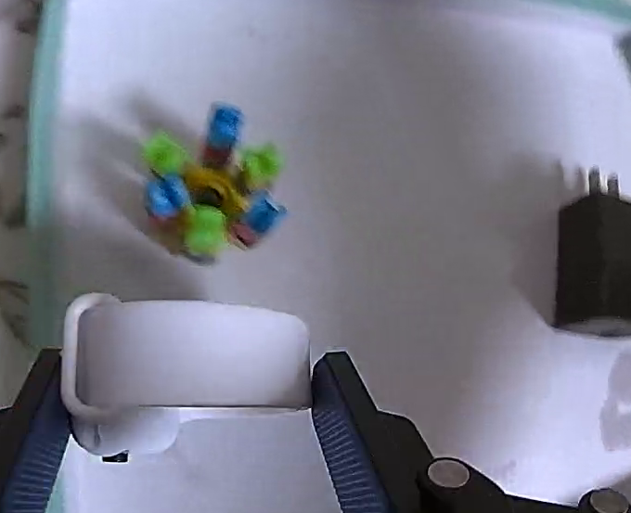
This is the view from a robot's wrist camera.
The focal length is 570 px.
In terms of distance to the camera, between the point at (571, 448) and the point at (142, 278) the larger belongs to the point at (571, 448).
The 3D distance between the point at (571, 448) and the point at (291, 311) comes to 13.0 centimeters.
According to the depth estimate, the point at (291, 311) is 18.2 centimeters from the camera.
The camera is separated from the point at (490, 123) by 22.2 centimeters.
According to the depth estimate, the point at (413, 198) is 20.3 centimeters from the camera.
